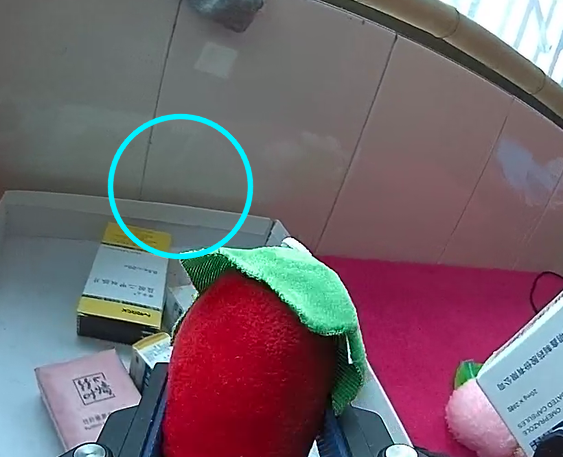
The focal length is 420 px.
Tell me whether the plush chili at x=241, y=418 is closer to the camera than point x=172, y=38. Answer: yep
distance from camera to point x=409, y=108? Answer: approx. 41.0 cm
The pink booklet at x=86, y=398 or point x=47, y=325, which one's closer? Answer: the pink booklet at x=86, y=398
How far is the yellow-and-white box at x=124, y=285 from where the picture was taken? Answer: approx. 27.5 cm
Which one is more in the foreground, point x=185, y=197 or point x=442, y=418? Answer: point x=442, y=418
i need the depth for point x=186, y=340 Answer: approx. 9.5 cm
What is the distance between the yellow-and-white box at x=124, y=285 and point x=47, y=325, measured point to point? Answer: approx. 6.2 cm
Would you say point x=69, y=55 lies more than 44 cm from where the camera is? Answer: nope
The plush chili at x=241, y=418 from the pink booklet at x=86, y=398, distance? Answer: approx. 14.1 cm
